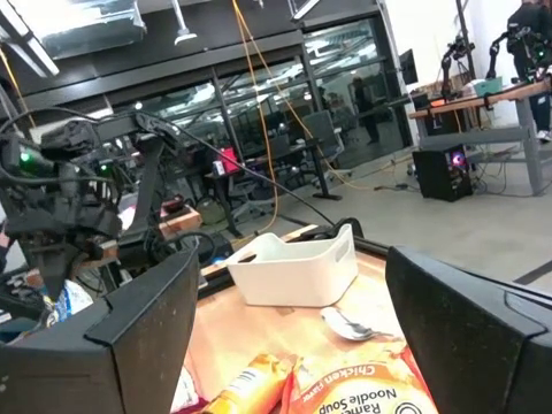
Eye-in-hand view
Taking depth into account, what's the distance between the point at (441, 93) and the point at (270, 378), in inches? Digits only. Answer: 148.3
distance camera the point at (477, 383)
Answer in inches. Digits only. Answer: 2.9
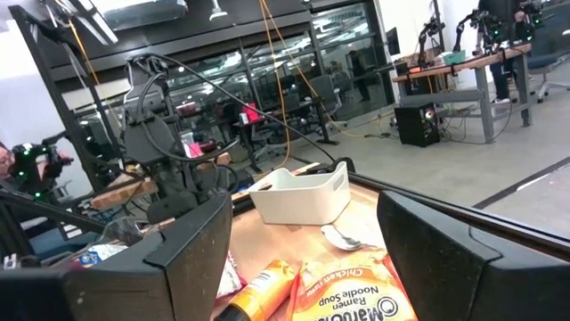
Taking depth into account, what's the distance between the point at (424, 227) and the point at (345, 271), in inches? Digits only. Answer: 11.2
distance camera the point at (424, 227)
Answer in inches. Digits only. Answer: 3.2
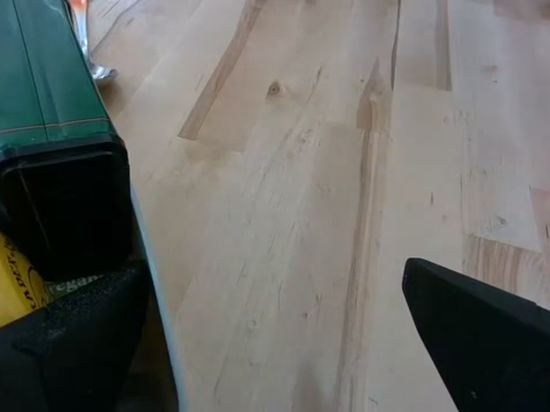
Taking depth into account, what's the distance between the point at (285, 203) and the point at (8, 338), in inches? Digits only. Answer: 6.6
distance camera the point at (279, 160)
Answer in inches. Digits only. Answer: 9.2
